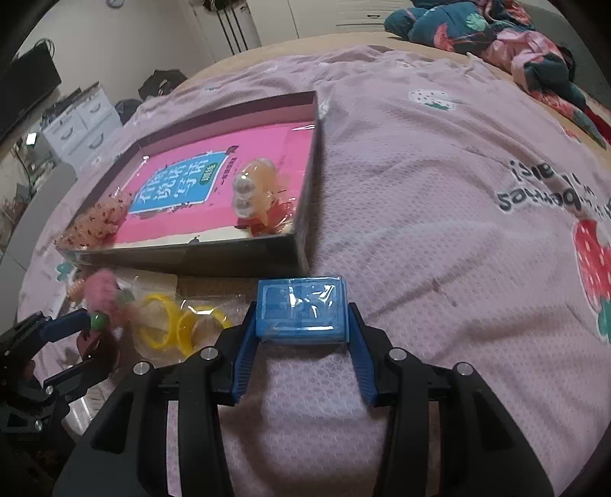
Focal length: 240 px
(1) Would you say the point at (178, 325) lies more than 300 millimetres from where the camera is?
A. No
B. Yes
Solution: A
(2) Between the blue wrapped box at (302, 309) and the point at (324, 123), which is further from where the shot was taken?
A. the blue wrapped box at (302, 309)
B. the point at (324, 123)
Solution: B
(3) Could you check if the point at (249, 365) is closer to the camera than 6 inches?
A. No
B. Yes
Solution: B
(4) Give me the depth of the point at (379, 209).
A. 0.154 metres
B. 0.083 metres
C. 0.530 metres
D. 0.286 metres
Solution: A
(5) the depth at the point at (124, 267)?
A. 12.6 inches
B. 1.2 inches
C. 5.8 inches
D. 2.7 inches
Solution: C
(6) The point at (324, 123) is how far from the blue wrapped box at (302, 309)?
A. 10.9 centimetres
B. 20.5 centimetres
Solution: B
